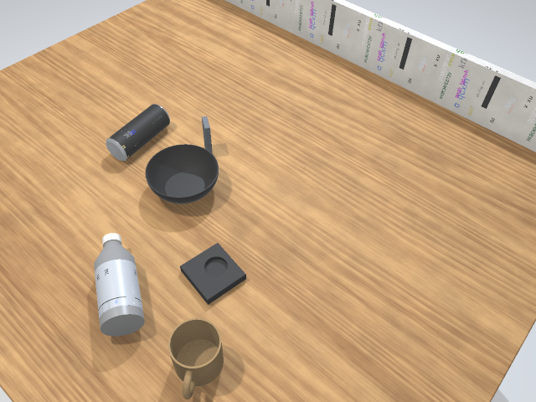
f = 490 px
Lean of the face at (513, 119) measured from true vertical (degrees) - 0°
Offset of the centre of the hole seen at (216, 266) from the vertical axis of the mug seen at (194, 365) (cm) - 15.4 cm
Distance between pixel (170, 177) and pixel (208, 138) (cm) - 10.4 cm
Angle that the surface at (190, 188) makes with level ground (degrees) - 0°
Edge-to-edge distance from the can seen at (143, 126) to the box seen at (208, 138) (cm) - 8.7 cm
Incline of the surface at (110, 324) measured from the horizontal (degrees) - 89°
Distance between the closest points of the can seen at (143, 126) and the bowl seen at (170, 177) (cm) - 6.5 cm
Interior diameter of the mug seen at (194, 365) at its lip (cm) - 6.7 cm
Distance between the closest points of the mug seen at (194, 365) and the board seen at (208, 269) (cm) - 5.6 cm
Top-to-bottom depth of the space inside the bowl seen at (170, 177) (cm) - 4.7 cm
